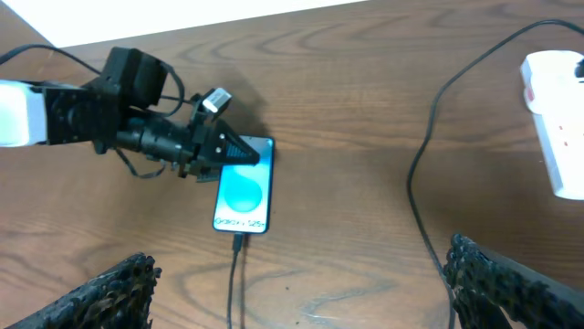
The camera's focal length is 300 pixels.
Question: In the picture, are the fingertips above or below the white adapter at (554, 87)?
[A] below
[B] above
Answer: A

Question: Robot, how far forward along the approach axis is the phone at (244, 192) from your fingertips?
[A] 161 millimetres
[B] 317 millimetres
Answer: B

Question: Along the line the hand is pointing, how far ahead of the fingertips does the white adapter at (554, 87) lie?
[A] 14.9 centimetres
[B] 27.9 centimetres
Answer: B

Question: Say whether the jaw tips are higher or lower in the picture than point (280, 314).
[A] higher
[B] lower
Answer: A

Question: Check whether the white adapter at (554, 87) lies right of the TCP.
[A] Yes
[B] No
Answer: A

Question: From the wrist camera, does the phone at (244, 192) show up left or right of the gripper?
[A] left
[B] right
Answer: A

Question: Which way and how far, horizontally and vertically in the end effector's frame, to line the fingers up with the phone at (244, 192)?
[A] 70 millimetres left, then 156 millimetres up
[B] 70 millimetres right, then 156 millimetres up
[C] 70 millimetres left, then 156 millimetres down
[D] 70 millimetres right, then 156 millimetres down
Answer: C

